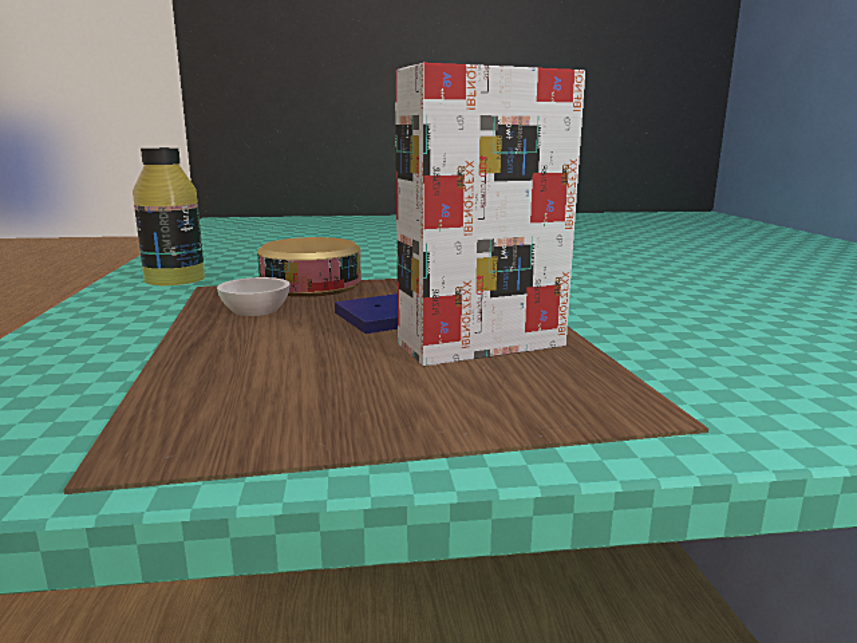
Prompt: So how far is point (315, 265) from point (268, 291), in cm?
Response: 6.0 cm.

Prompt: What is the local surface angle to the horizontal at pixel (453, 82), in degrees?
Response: 90°.

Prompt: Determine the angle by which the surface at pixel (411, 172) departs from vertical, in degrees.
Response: 0°.

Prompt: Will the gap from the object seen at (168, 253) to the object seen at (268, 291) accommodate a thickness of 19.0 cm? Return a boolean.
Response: False

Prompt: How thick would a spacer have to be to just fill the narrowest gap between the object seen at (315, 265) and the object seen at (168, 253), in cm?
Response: 6.4 cm.

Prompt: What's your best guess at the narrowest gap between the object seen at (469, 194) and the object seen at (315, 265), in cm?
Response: 13.2 cm.

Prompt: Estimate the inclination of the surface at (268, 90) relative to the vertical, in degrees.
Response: 0°.

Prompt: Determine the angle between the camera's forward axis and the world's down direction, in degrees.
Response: 73°.

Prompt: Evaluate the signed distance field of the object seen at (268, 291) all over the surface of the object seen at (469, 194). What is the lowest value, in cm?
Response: 10.7 cm.

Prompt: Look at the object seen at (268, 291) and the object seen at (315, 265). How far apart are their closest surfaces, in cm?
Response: 1.4 cm.

